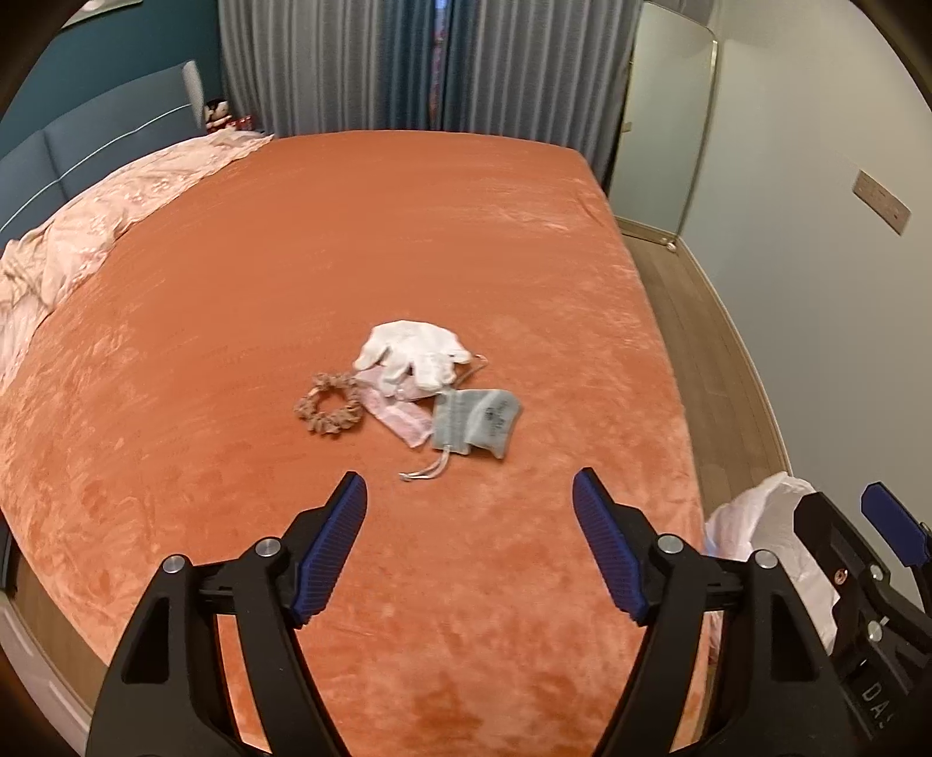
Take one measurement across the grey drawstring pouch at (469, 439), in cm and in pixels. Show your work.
Actual size ≈ 7.6 cm
Opposite edges: (432, 423), (505, 454)
Size in the image = √((505 - 432)² + (454 - 423)²) = 79 px
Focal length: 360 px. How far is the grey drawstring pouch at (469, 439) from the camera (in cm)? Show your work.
Distance = focal length · actual size / size in the image = 360 · 7.6 / 79 = 34.6 cm
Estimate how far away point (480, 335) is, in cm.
44.0
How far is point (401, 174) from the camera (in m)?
0.806
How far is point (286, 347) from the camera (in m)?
0.408
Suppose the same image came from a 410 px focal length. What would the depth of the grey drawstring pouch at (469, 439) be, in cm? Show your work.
Distance = focal length · actual size / size in the image = 410 · 7.6 / 79 = 39.4 cm
